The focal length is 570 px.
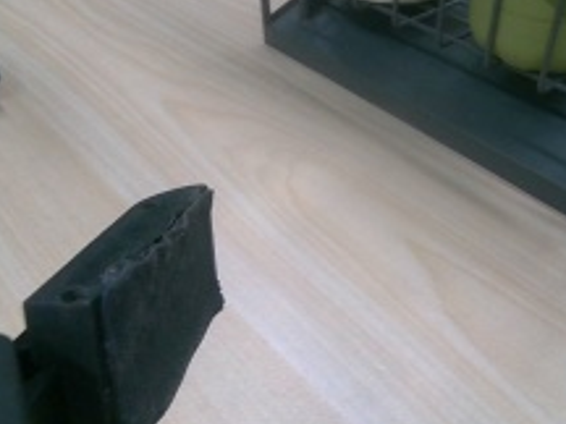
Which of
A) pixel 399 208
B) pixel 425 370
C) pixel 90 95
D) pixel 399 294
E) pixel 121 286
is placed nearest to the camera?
pixel 121 286

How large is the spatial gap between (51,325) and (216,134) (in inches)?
8.90

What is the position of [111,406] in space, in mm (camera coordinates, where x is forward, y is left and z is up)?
(73, 20, -23)

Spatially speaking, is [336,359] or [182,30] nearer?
[336,359]

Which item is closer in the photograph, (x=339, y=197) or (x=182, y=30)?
(x=339, y=197)

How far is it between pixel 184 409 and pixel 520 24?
0.602 feet

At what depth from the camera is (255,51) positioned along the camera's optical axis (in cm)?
34.7

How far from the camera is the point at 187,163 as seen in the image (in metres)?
0.274

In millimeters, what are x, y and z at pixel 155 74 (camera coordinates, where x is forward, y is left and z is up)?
(334, 70, 78)

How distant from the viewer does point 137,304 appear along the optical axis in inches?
3.04

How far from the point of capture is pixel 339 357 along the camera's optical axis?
19.4cm

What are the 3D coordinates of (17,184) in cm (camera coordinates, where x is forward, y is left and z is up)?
(27.4, 11.5, 1.3)

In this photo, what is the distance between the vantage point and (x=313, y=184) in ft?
0.841

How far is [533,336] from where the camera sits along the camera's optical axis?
0.624ft

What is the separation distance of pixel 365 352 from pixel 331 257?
0.144ft

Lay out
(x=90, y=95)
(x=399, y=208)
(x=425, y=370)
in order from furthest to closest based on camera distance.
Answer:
(x=90, y=95)
(x=399, y=208)
(x=425, y=370)

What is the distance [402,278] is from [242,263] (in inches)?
2.43

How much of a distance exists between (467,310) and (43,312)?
16.4cm

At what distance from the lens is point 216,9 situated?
39.1 cm

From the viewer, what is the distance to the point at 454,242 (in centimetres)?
22.4

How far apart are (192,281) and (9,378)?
34 mm

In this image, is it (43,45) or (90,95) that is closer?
(90,95)

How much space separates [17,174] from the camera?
0.279 metres
